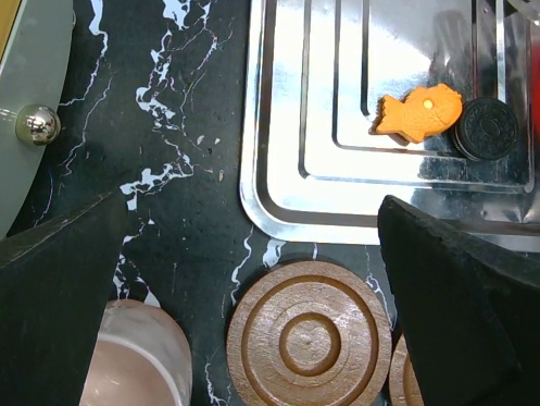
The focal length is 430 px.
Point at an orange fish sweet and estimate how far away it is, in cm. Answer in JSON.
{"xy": [430, 110], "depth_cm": 29.4}
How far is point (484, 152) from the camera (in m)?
0.296
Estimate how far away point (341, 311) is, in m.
0.280
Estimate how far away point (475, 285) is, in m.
0.083
